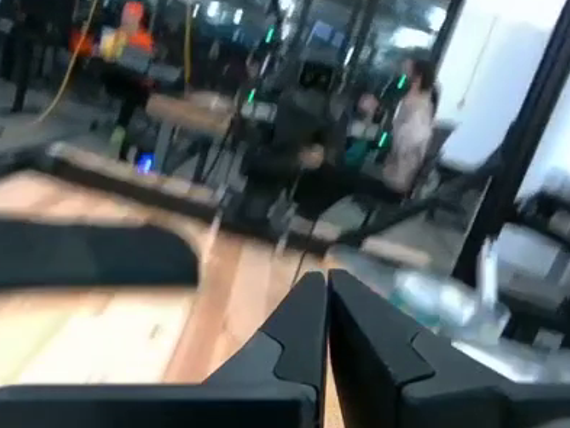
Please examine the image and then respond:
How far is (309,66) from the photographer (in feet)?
1.93

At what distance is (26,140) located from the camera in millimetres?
3309

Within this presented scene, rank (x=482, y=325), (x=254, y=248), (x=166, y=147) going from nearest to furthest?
1. (x=482, y=325)
2. (x=254, y=248)
3. (x=166, y=147)

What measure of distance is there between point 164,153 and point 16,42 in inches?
96.63

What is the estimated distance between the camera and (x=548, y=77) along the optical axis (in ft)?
2.32

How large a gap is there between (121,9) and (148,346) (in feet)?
12.61

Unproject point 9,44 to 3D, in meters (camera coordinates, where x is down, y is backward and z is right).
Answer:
(-1.499, -4.079, -2.437)

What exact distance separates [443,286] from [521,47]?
14.501 ft

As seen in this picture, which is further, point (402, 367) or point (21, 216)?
point (21, 216)

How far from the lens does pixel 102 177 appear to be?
2.594 feet

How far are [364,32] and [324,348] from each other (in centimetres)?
416.8

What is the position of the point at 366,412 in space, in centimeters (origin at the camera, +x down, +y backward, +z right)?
(3.2, -7.5, 1.3)

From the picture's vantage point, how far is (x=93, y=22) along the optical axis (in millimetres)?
3651

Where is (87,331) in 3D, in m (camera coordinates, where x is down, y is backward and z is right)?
(0.103, -0.410, -0.173)

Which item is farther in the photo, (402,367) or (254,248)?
(254,248)

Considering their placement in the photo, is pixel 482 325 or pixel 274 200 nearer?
pixel 482 325

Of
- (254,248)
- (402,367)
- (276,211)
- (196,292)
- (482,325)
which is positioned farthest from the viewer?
(276,211)

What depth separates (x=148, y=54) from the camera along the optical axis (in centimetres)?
339.7

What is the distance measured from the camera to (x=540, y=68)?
2.367 feet

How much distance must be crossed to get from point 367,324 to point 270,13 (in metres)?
3.95

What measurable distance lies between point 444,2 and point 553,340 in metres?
3.81

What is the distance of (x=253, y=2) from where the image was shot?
365.2cm

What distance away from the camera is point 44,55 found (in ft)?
12.82
